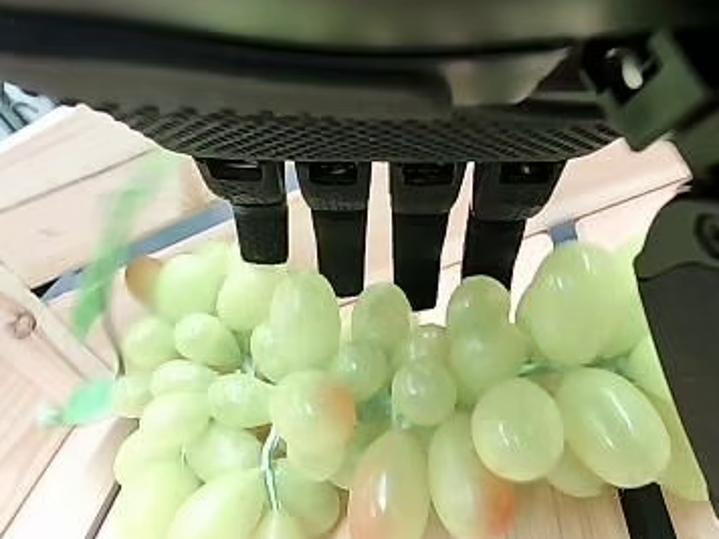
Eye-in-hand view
Operator: What is the depth value of the surface at (671, 354)? Answer in a sentence.
Robot: The distance between the lens and the surface at (671, 354) is 7.1 centimeters.
Operator: Depth check: which is nearer the camera, the surface at (1, 350) or the surface at (509, 208)? Answer in a sentence.
Robot: Checking the surface at (1, 350) against the surface at (509, 208), the one with less depth is the surface at (509, 208).
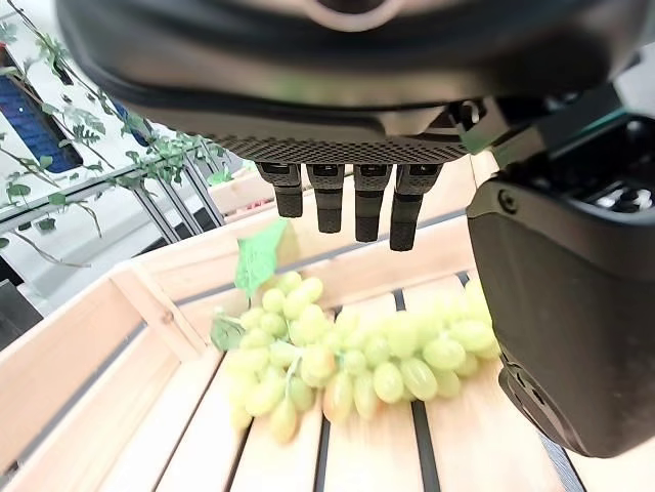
Operator: What is the depth value of the surface at (422, 281)? Answer in a sentence.
Robot: The distance between the lens and the surface at (422, 281) is 31.7 centimeters.
Operator: Depth check: which is nearer the camera, the surface at (286, 238) or the surface at (263, 136)? Answer in a sentence.
Robot: Checking the surface at (286, 238) against the surface at (263, 136), the one with less depth is the surface at (263, 136).
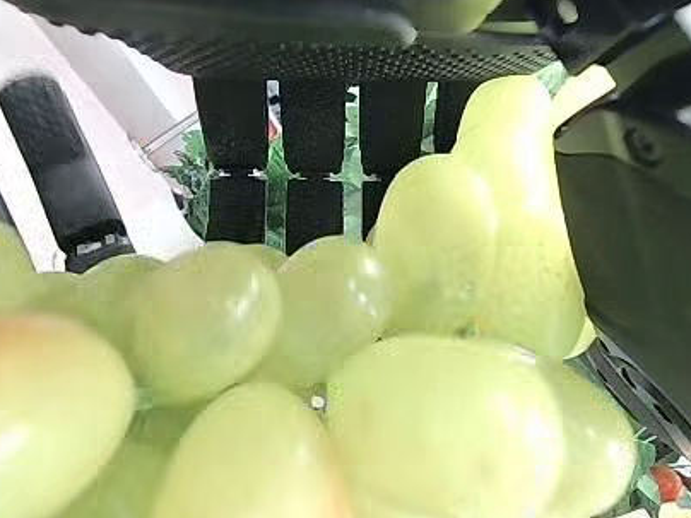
Operator: What is the depth value of the surface at (48, 301)? Answer in a sentence.
Robot: The distance between the lens and the surface at (48, 301) is 7.2 centimeters.
Operator: Depth check: which is nearer the camera, the surface at (324, 465) or the surface at (382, 170)? Answer in a sentence.
Robot: Checking the surface at (324, 465) against the surface at (382, 170), the one with less depth is the surface at (324, 465).
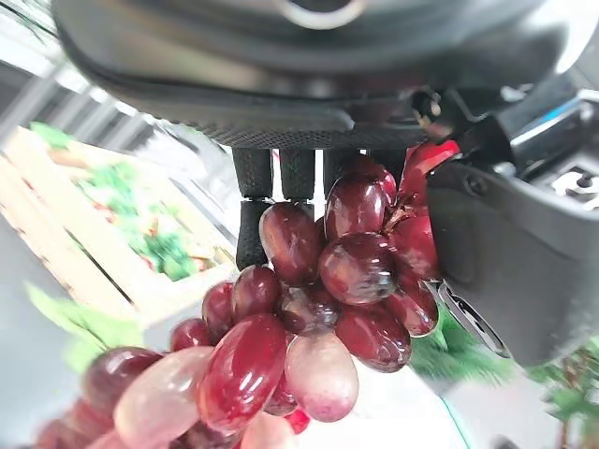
Operator: What is the depth value of the surface at (51, 226)? Answer in a sentence.
Robot: The distance between the lens and the surface at (51, 226) is 47.8 centimeters.
Operator: Depth check: which is nearer the camera, the surface at (34, 178) or the surface at (313, 126)? Answer in a sentence.
Robot: Checking the surface at (34, 178) against the surface at (313, 126), the one with less depth is the surface at (313, 126).
